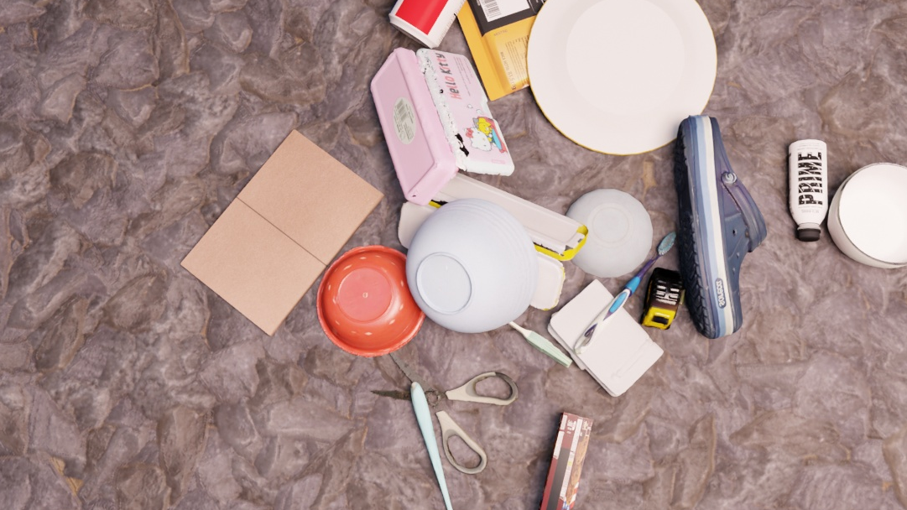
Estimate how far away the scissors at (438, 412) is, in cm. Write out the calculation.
Edge pixels: (389, 354), (505, 406)
True size across the view ≈ 14.1 cm
Size in the image = √((505 − 389)² + (406 − 354)²) = 127 px
Focal length ≈ 770 px
Depth = focal length × true size / size in the image = 770 × 14.1 / 127 = 85.5 cm
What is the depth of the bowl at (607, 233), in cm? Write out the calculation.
Edge pixels: (609, 188), (609, 278)
True size across the view ≈ 10.3 cm
Size in the image = 278 − 188 = 90 px
Depth = focal length × true size / size in the image = 770 × 10.3 / 90 = 88.1 cm
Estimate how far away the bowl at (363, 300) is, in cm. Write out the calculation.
Edge pixels: (371, 245), (370, 357)
True size across the view ≈ 12.7 cm
Size in the image = √((371 − 370)² + (357 − 245)²) = 112 px
Depth = focal length × true size / size in the image = 770 × 12.7 / 112 = 87.3 cm
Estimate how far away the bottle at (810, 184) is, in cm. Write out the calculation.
Edge pixels: (806, 139), (809, 242)
True size across the view ≈ 11.8 cm
Size in the image = √((809 − 806)² + (242 − 139)²) = 103 px
Depth = focal length × true size / size in the image = 770 × 11.8 / 103 = 88.2 cm
